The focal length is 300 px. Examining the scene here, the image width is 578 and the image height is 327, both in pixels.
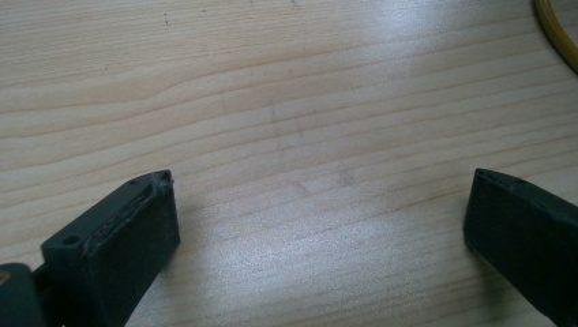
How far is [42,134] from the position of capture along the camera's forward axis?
0.121 m

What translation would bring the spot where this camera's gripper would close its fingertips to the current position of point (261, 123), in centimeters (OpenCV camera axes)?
(-2.2, -2.3, 1.1)

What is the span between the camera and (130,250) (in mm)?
66

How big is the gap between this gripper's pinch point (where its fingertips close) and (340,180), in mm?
9

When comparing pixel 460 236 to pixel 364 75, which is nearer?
pixel 460 236

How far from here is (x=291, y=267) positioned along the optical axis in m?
0.101

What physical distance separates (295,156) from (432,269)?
0.063 meters

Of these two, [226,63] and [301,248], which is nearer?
[301,248]

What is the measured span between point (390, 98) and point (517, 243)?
0.242 feet

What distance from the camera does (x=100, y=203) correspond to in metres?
0.067

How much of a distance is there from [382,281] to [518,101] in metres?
0.098

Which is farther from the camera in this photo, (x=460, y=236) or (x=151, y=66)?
(x=151, y=66)

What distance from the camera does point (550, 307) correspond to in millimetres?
65

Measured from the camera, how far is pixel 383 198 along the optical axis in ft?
0.361

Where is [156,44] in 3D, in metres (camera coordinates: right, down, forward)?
(-0.063, -0.057, 0.141)

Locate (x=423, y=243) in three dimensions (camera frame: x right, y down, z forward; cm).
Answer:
(4.8, 2.8, 10.3)

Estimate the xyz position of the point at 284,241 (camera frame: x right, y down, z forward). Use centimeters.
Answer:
(-0.1, 2.8, 10.4)

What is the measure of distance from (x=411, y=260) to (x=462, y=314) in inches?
0.86

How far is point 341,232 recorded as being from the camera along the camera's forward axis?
105mm

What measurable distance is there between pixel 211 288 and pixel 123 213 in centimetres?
4.7

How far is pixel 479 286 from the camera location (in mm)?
98

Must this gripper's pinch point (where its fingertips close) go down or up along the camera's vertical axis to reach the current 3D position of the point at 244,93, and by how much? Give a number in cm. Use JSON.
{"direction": "up", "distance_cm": 3.7}

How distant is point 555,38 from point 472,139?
7.1 centimetres

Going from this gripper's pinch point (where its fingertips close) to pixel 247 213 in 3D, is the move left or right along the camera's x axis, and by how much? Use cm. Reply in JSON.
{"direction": "left", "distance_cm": 2.5}

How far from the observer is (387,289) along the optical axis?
0.321ft
